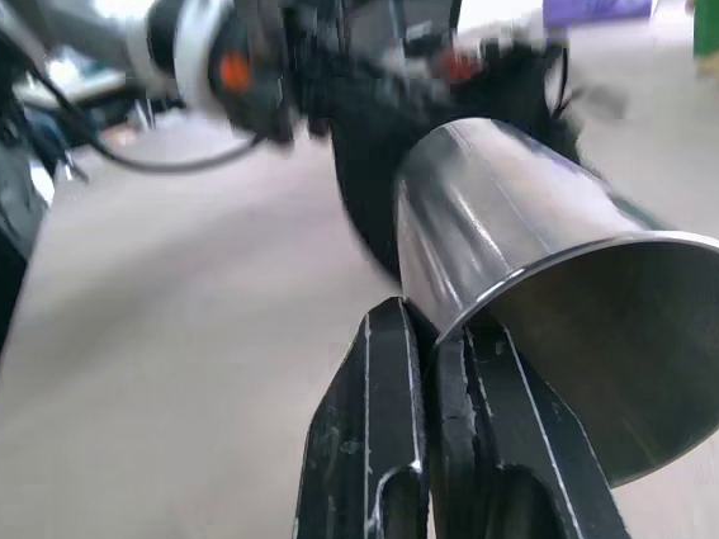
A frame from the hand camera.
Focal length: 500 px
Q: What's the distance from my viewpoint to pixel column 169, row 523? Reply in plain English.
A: The range from the camera to pixel column 169, row 523 is 0.15 meters.
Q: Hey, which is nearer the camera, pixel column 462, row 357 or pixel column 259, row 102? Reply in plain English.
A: Between pixel column 462, row 357 and pixel column 259, row 102, the one that comes first in depth is pixel column 462, row 357.
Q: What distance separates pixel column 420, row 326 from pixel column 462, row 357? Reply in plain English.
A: The distance from pixel column 420, row 326 to pixel column 462, row 357 is 0.01 meters.
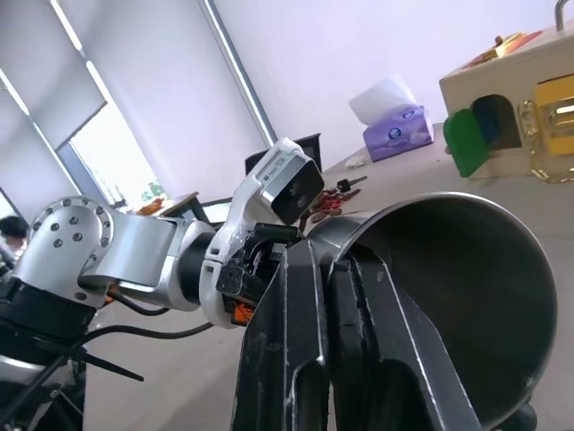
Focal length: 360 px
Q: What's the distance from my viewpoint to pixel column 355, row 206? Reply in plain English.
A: The range from the camera to pixel column 355, row 206 is 0.53 meters.
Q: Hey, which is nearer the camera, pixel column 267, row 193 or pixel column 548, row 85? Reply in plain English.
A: Between pixel column 267, row 193 and pixel column 548, row 85, the one that comes first in depth is pixel column 267, row 193.
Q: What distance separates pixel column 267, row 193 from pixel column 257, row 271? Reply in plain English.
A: The distance from pixel column 267, row 193 to pixel column 257, row 271 is 0.05 meters.
